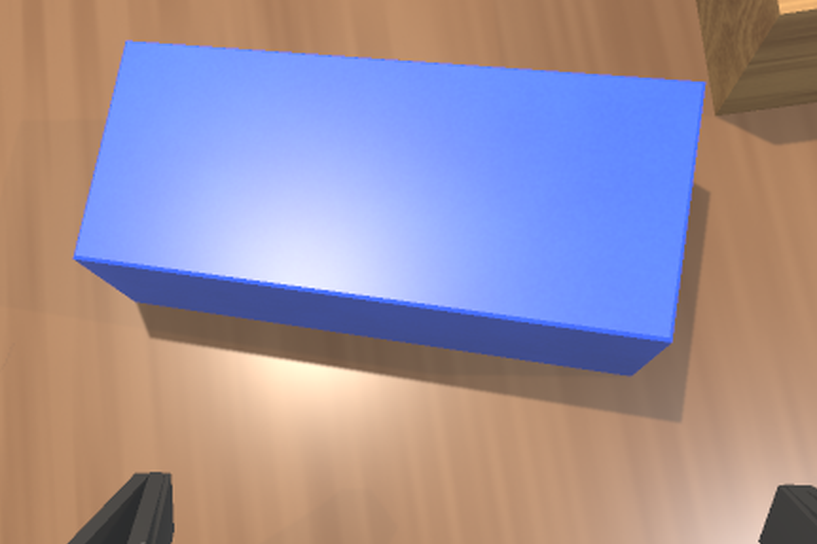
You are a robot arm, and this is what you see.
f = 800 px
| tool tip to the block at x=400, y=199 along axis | 0.050 metres |
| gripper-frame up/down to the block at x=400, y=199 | up 0.025 metres |
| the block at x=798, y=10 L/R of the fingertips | right |
